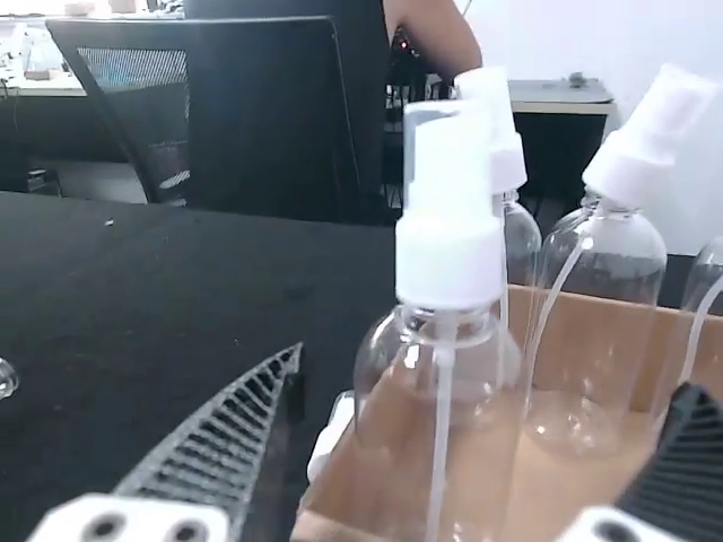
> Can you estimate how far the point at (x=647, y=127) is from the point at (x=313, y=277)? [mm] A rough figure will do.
213 mm
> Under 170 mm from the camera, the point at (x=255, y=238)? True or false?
false
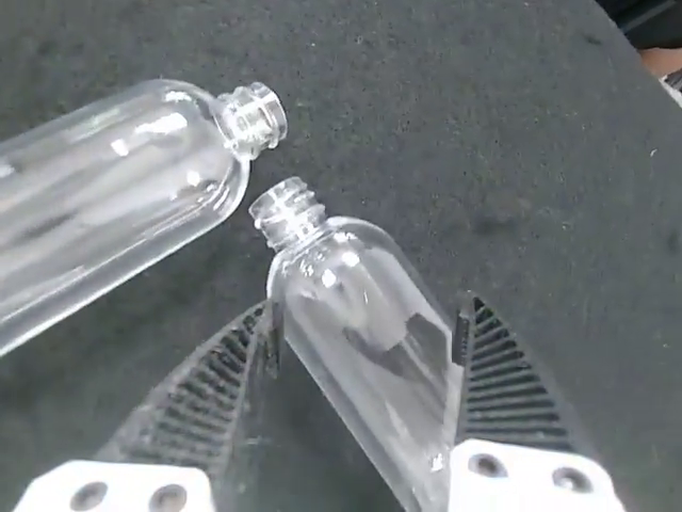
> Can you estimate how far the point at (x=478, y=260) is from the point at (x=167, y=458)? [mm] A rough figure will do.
134 mm
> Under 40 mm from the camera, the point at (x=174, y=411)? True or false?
false
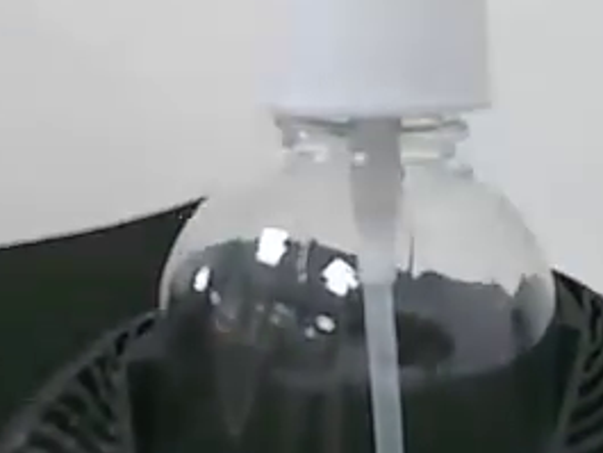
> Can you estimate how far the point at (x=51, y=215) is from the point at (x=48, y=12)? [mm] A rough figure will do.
139 mm
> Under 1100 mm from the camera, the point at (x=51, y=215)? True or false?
true
